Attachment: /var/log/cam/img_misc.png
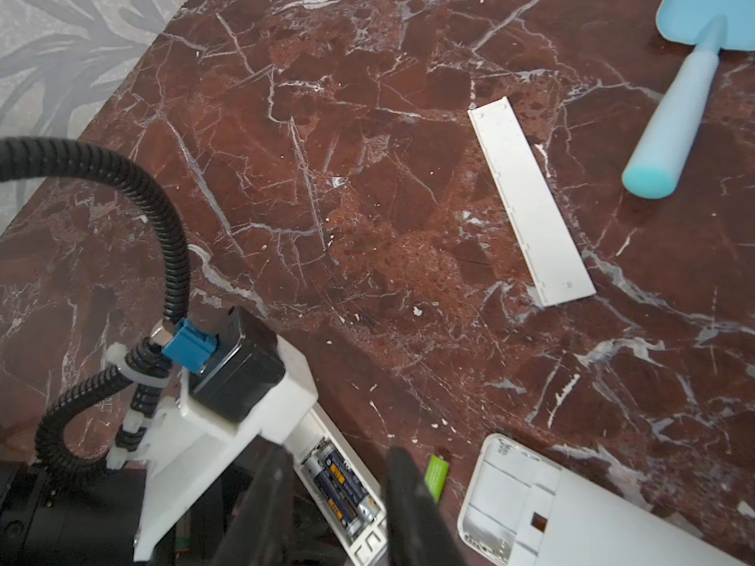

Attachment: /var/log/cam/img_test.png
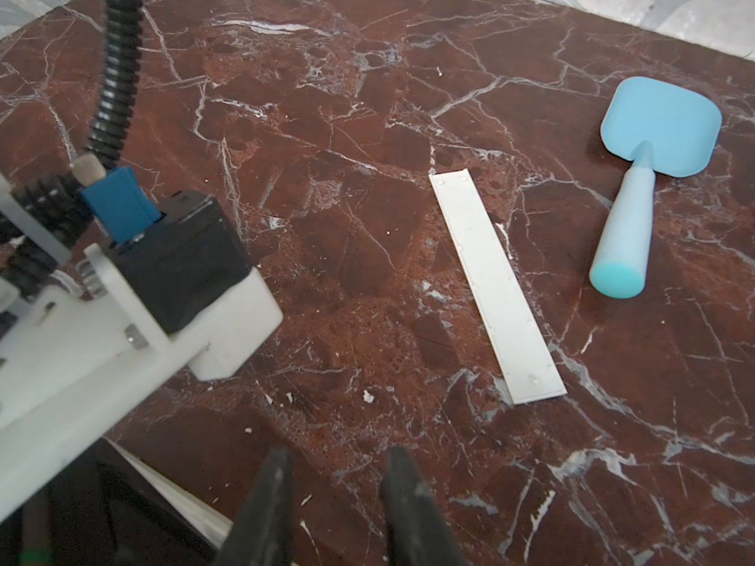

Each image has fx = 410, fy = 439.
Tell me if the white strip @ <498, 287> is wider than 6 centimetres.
no
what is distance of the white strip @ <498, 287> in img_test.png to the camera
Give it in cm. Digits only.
24.9
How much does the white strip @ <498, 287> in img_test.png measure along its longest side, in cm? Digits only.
14.8
